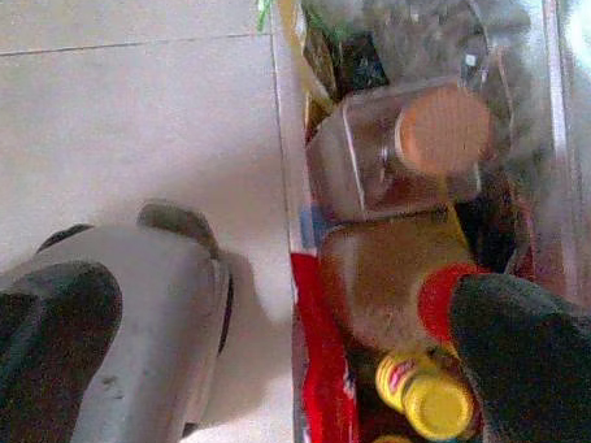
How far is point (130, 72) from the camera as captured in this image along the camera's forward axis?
1.870ft

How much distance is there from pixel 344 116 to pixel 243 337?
387mm

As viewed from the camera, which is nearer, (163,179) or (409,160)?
(409,160)

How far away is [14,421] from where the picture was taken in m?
0.061

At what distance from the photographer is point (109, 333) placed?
0.334 ft

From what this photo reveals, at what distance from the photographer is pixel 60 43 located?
55.9cm

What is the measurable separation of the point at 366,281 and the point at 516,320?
179 mm

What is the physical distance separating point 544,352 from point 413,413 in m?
0.169

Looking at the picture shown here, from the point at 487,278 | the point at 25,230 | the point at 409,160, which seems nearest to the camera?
the point at 487,278

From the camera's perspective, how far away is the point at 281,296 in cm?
59.6

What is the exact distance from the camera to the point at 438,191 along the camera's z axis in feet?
0.824

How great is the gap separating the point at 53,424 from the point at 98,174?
53.7 centimetres

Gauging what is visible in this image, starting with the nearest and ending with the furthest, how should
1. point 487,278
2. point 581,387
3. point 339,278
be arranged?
point 581,387
point 487,278
point 339,278

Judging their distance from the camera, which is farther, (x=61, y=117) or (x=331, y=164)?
(x=61, y=117)

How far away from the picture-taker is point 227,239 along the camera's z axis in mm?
589

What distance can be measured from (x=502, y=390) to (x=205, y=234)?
516mm

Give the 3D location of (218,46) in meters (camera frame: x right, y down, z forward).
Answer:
(-0.085, -0.191, 0.579)

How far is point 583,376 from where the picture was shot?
70mm

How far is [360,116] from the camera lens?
0.256 metres

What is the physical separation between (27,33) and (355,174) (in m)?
0.467

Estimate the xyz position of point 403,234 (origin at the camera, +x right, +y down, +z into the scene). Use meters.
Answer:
(0.051, 0.007, 0.261)

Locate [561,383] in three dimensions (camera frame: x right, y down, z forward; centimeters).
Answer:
(3.6, 2.2, 7.3)

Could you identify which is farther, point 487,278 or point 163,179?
point 163,179
